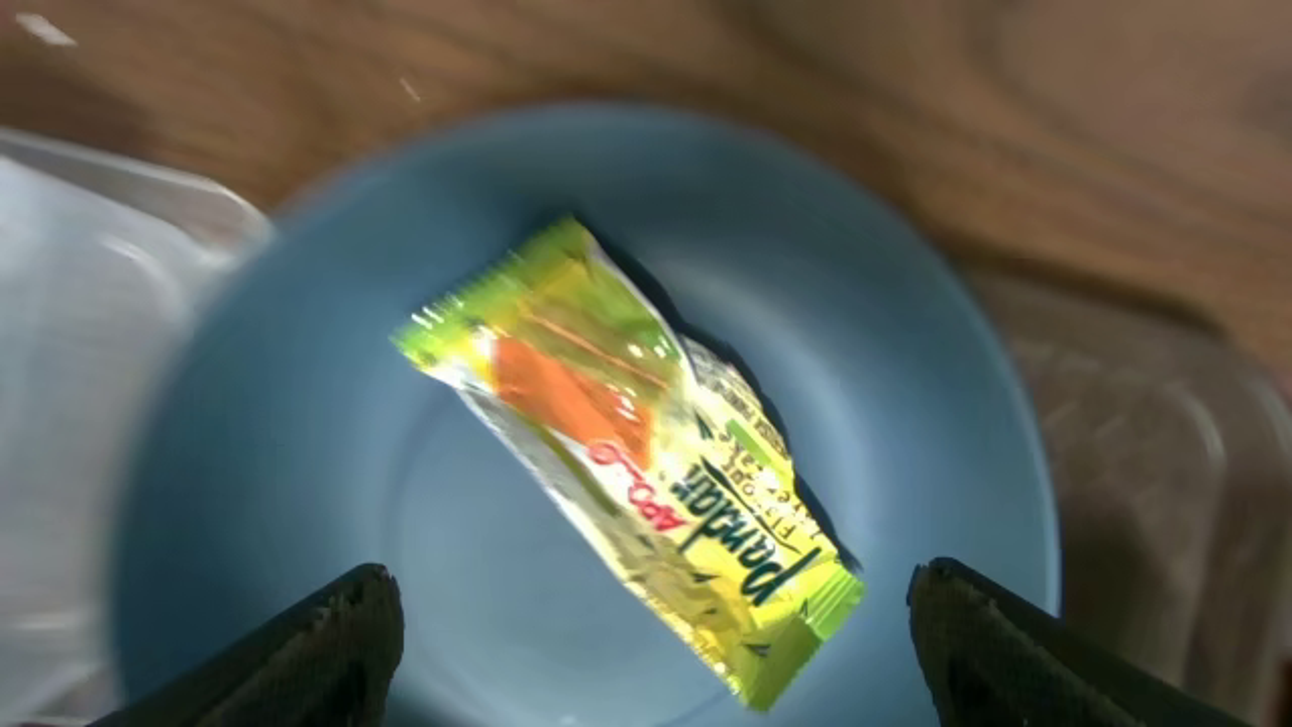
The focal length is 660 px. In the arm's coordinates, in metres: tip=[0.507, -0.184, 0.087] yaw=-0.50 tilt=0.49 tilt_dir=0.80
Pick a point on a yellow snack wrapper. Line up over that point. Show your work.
Yellow snack wrapper: at (620, 410)
Going straight down, the gripper lands at: (607, 498)
Gap right in the image ≈ 0.002 m
Gap up in the image ≈ 0.023 m
Image right, in the arm's axes = (cos(yaw), sin(yaw)) = (cos(-0.50), sin(-0.50)) = (0.878, -0.479)
Image up, in the arm's axes = (-sin(yaw), cos(yaw)) = (0.479, 0.878)
Move = gap right × image right + gap up × image up = 0.002 × (0.878, -0.479) + 0.023 × (0.479, 0.878) = (0.013, 0.019) m
Goal = tip + move = (0.507, -0.184) + (0.013, 0.019) = (0.520, -0.165) m
Length of the move = √(0.013² + 0.019²) = 0.023 m
Lined up already (within 0.02 m)? 0.023 ≥ 0.02, so no
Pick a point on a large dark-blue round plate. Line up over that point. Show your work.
Large dark-blue round plate: at (319, 465)
Going straight down, the gripper lands at: (607, 498)
Gap right in the image ≈ -0.075 m
Gap up in the image ≈ 0.008 m
Image right, in the arm's axes = (cos(yaw), sin(yaw)) = (cos(-0.50), sin(-0.50)) = (0.878, -0.479)
Image up, in the arm's axes = (-sin(yaw), cos(yaw)) = (0.479, 0.878)
Move = gap right × image right + gap up × image up = -0.075 × (0.878, -0.479) + 0.008 × (0.479, 0.878) = (-0.062, 0.043) m
Goal = tip + move = (0.507, -0.184) + (-0.062, 0.043) = (0.445, -0.141) m
Length of the move = √((-0.062)² + 0.043²) = 0.075 m
Lined up already (within 0.02 m)? 0.075 ≥ 0.02, so no
